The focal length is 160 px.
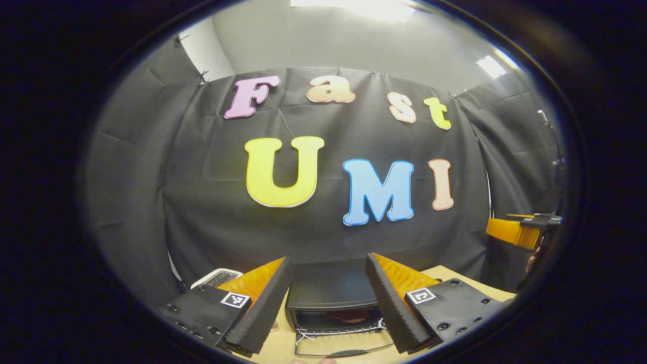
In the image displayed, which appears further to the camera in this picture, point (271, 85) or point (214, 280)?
point (271, 85)

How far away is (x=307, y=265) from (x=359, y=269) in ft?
0.77

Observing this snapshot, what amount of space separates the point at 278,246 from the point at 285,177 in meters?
0.34

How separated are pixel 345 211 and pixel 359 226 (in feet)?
0.32

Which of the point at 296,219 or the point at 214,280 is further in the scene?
the point at 296,219

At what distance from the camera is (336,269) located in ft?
1.68

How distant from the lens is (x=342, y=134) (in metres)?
0.71

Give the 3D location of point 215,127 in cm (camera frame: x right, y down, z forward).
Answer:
(-57.5, -35.0, 65.6)

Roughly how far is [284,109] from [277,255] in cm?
76.9

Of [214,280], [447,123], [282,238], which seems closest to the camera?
[214,280]

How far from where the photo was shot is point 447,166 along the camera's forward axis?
0.74 m

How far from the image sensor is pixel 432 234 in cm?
69.1

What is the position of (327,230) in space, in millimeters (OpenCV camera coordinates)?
(15, 211, 648)

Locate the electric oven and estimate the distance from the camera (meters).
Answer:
(331,296), 0.333 meters

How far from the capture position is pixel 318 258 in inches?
24.64

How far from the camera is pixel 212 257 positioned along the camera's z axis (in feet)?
1.85

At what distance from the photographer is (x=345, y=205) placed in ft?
2.20

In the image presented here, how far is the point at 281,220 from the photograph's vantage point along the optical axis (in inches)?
24.88
